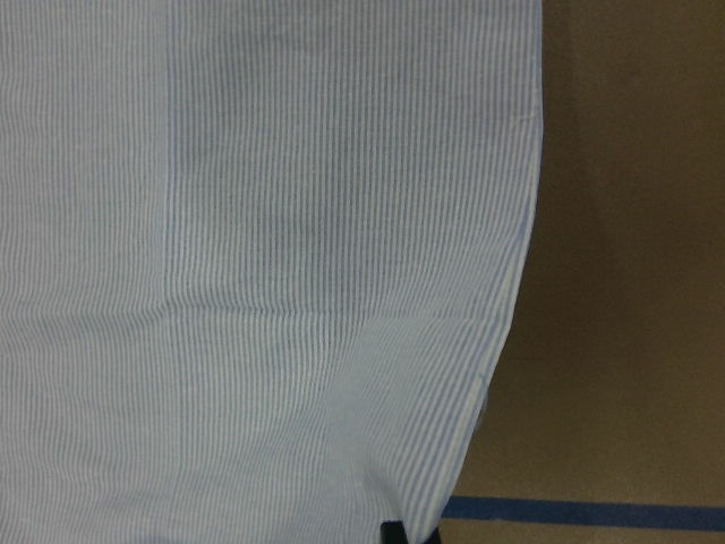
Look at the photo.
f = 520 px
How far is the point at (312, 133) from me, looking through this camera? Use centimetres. 21.8 cm.
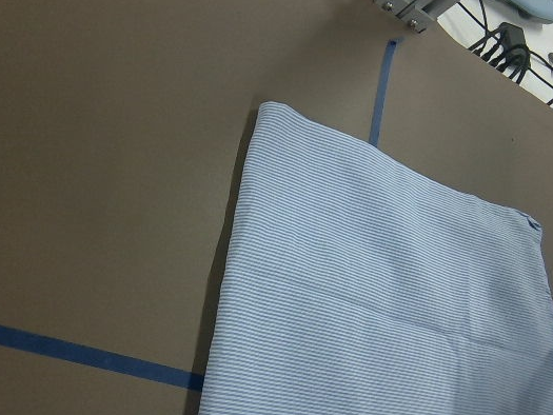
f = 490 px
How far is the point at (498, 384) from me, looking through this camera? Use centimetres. 43.1 cm.
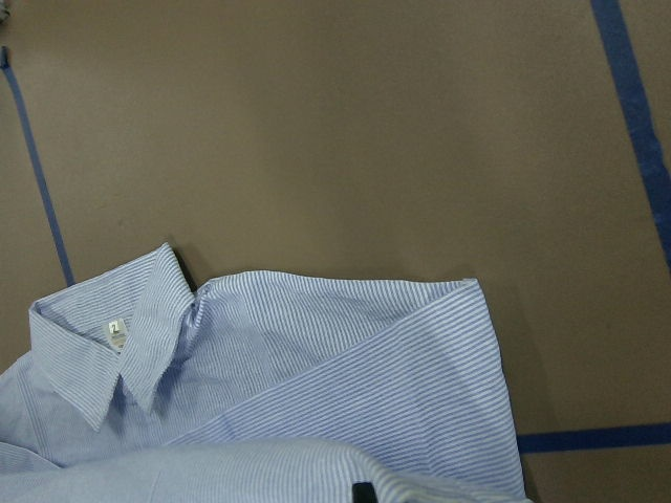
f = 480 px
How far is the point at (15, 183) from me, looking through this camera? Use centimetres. 40.6 cm.
